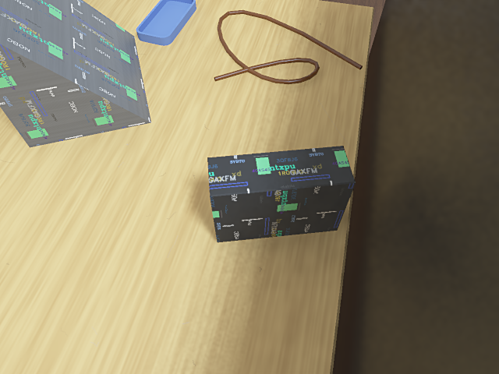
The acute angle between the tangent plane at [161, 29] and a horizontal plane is 0°.
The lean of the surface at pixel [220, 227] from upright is 0°.
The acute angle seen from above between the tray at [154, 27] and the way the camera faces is 19°.
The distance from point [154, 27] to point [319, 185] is 33.1cm.
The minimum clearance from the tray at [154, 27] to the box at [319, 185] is 23.5cm.
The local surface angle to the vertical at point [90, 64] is 39°.
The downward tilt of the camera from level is 56°.
